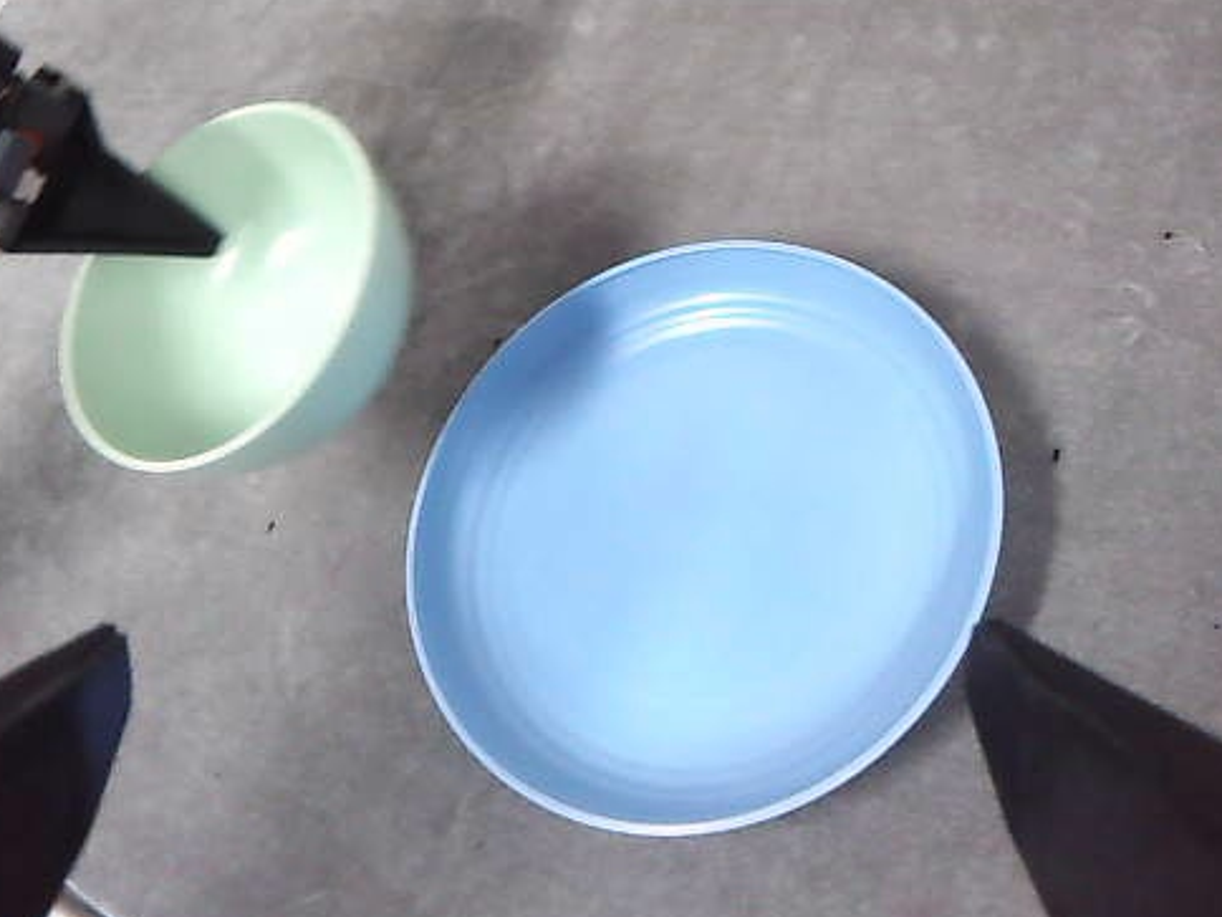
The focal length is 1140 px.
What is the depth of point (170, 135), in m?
0.635
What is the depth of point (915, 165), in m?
0.408
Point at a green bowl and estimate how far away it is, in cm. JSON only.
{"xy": [220, 362], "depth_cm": 42.1}
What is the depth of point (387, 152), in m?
0.545
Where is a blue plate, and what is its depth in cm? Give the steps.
Pixel: (705, 529)
Opposite edges: (482, 761), (927, 316)
Apparent size = sqrt((927 - 482)^2 + (761 - 316)^2) = 629 px
True size: about 19.3 cm
Distance from the camera = focal length * true size / apparent size = 1140 * 19.3 / 629 = 35.0 cm
